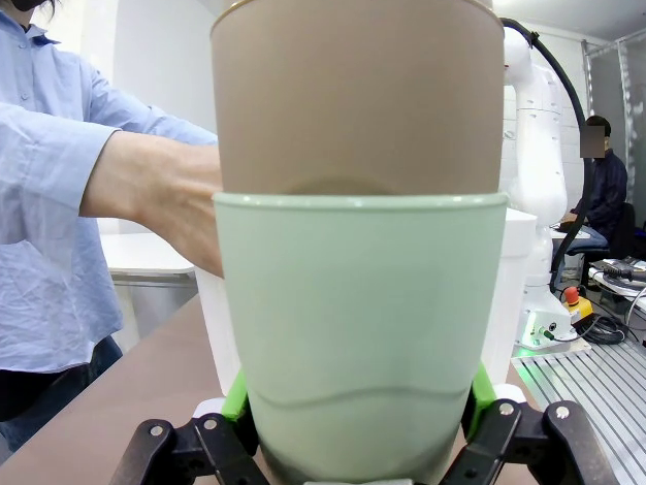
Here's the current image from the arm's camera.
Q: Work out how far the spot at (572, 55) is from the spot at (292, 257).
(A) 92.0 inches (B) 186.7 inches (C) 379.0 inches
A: B
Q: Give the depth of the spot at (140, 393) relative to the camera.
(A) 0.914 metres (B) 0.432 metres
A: B
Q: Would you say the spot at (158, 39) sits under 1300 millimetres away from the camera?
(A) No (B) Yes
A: A
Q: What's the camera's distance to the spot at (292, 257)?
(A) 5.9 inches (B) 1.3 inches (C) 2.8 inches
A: C
